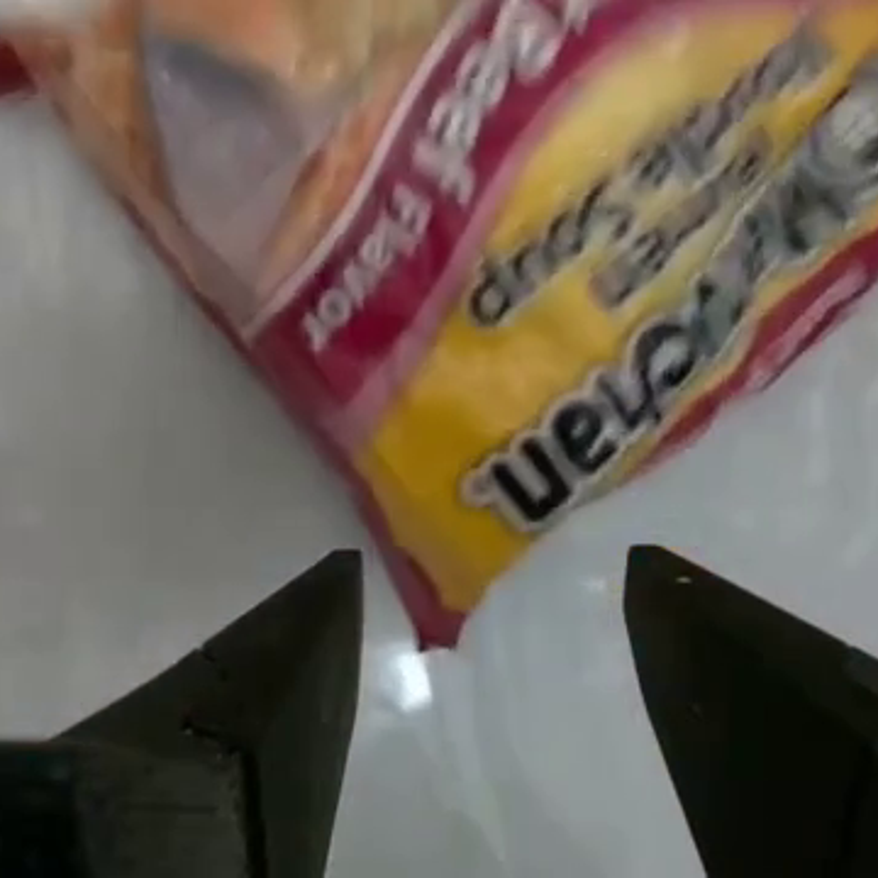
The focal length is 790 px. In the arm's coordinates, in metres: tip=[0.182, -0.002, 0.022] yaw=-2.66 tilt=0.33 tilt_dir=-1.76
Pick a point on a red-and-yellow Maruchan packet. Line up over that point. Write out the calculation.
Red-and-yellow Maruchan packet: at (610, 269)
Going straight down, the gripper lands at: (486, 572)
Offset right in the picture ≈ 0.016 m
Offset up in the picture ≈ 0.042 m
Picture right, in the arm's axes = (cos(yaw), sin(yaw)) = (cos(-2.66), sin(-2.66)) = (-0.886, -0.463)
Picture up, in the arm's axes = (-sin(yaw), cos(yaw)) = (0.463, -0.886)
Move = offset right × picture right + offset up × picture up = 0.016 × (-0.886, -0.463) + 0.042 × (0.463, -0.886) = (0.005, -0.045) m
Goal = tip + move = (0.182, -0.002) + (0.005, -0.045) = (0.187, -0.047) m
Length of the move = √(0.005² + (-0.045)²) = 0.045 m
Lined up before moving (within 0.02 m)? 0.045 ≥ 0.02, so no
